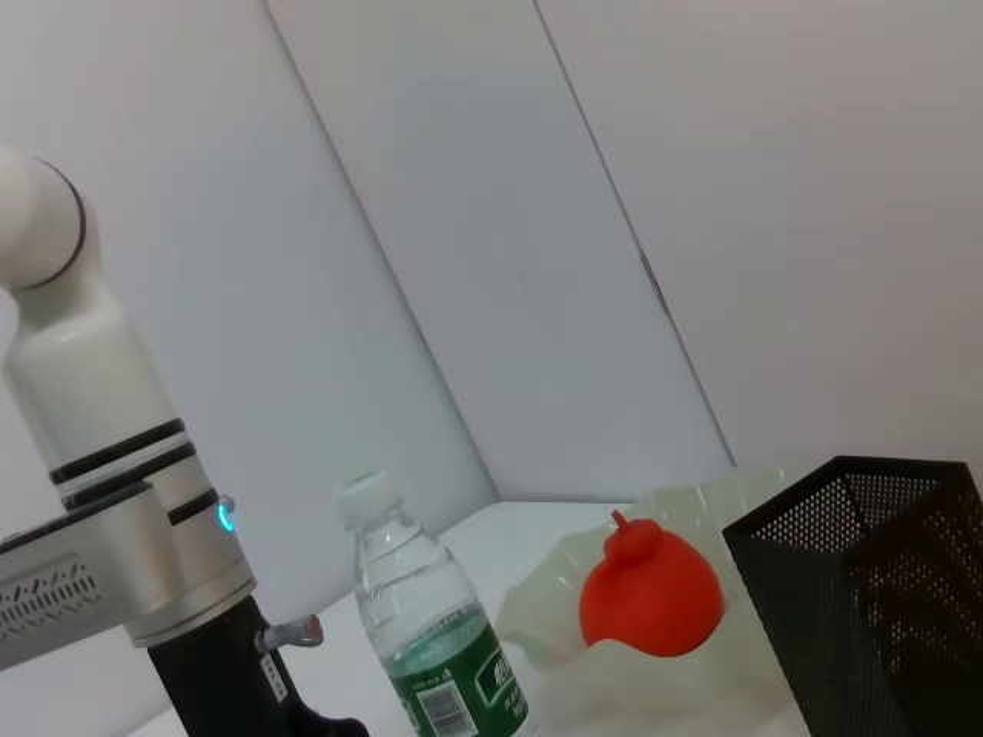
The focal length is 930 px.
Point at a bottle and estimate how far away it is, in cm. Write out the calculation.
Pixel: (432, 630)
Edge pixels: (370, 639), (473, 588)
Apparent size = sqrt((473 - 370)^2 + (639 - 588)^2) = 115 px
True size ≈ 5.8 cm
Depth = focal length * true size / apparent size = 930 * 5.8 / 115 = 46.9 cm
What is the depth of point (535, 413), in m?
0.905
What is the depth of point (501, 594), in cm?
76.1
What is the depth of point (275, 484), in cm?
94.1
